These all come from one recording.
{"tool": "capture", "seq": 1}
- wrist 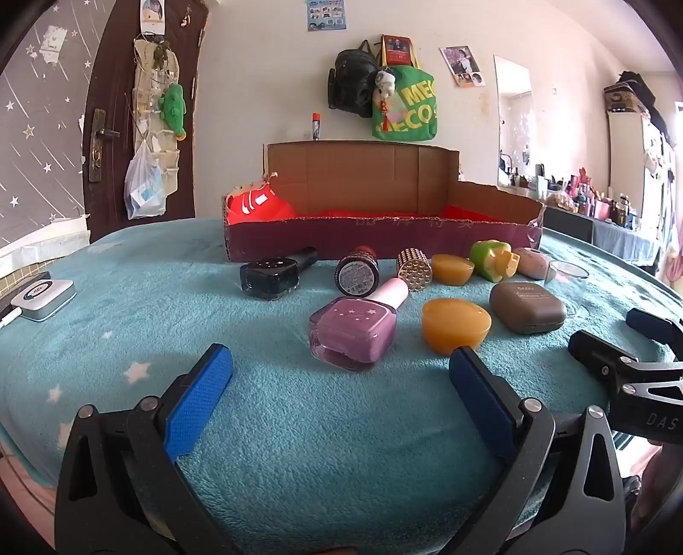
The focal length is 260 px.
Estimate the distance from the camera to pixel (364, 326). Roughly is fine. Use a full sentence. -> The depth of pixel (364, 326) is 110 millimetres.
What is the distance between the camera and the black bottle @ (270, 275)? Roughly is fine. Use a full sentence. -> Seen from the camera, the black bottle @ (270, 275) lies at a depth of 165 millimetres.
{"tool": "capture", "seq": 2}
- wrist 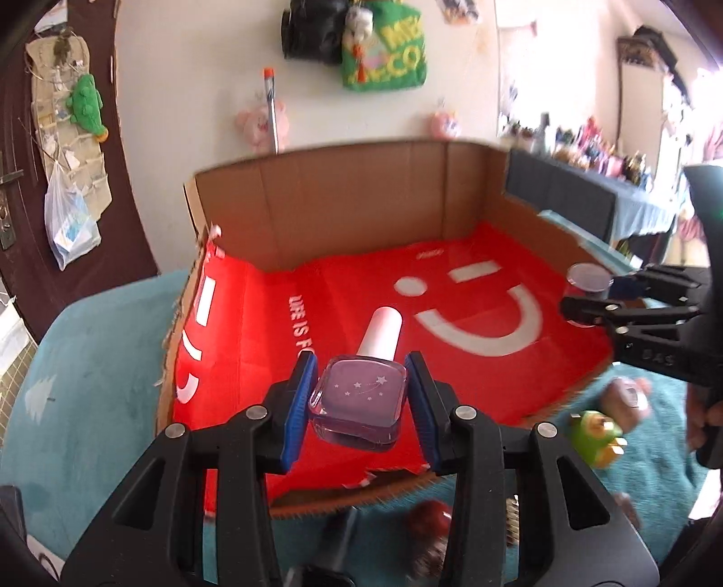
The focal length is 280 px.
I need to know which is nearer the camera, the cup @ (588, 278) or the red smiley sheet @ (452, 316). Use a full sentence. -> Of the cup @ (588, 278) and the red smiley sheet @ (452, 316), the lower depth value goes to the cup.
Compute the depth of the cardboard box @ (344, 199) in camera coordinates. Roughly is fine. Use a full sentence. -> From the viewpoint of this photo, the cardboard box @ (344, 199) is 291 millimetres away.
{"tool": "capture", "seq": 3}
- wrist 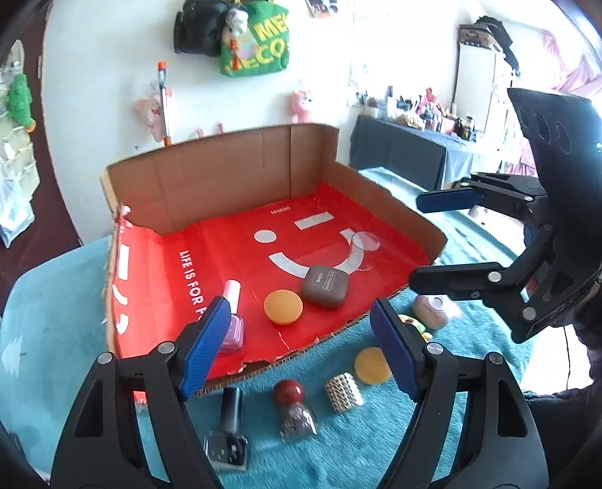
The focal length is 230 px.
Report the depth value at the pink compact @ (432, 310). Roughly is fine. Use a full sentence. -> In this image, the depth of the pink compact @ (432, 310) is roughly 211 millimetres.
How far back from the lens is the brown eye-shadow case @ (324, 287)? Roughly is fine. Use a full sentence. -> The brown eye-shadow case @ (324, 287) sits 237 millimetres from the camera.
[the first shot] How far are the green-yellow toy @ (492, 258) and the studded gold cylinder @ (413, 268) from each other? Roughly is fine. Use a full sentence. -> Taking depth into account, the green-yellow toy @ (492, 258) and the studded gold cylinder @ (413, 268) are 78 millimetres apart.
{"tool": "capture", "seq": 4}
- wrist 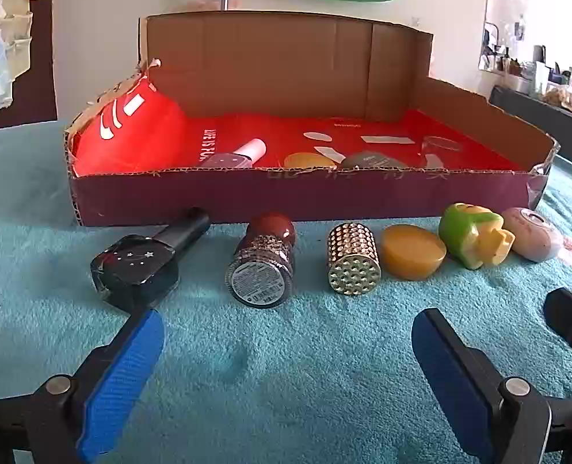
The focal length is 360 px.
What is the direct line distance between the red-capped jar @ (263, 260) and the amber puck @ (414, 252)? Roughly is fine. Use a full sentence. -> A string stretched from the red-capped jar @ (263, 260) to the amber puck @ (414, 252) would measure 80 millimetres.
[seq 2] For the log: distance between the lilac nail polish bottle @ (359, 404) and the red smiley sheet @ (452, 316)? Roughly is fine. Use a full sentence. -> Taking depth into account, the lilac nail polish bottle @ (359, 404) and the red smiley sheet @ (452, 316) are 173 millimetres apart.
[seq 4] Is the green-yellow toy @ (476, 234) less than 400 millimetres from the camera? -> Yes
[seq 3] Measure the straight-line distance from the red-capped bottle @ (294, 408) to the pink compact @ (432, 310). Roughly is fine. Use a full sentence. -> The straight-line distance between the red-capped bottle @ (294, 408) and the pink compact @ (432, 310) is 170 millimetres.
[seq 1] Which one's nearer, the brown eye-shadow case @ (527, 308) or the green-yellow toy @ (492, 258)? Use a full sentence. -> Looking at the brown eye-shadow case @ (527, 308) and the green-yellow toy @ (492, 258), the camera sits closer to the brown eye-shadow case.
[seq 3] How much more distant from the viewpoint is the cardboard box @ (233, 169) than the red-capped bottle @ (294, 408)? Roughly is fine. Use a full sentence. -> Taking the red-capped bottle @ (294, 408) as the reference, the cardboard box @ (233, 169) is farther away by 187 millimetres.
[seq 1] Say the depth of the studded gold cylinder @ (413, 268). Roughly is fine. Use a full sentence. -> Along the camera's viewing axis, the studded gold cylinder @ (413, 268) is 181 millimetres out.
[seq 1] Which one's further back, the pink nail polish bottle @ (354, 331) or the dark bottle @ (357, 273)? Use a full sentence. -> Between the pink nail polish bottle @ (354, 331) and the dark bottle @ (357, 273), the one lying at greater depth is the dark bottle.
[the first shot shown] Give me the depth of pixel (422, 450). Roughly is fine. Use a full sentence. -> Judging by eye, pixel (422, 450) is 69 millimetres from the camera.
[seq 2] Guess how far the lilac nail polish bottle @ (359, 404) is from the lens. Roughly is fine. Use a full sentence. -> The range from the camera to the lilac nail polish bottle @ (359, 404) is 93 millimetres.
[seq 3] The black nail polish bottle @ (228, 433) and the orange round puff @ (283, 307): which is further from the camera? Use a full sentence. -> Measured from the camera, the farther of the black nail polish bottle @ (228, 433) and the orange round puff @ (283, 307) is the orange round puff.
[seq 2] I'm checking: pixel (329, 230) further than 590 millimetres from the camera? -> No
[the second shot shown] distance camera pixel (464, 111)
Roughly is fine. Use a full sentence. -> In camera coordinates, pixel (464, 111) has a depth of 1019 millimetres.
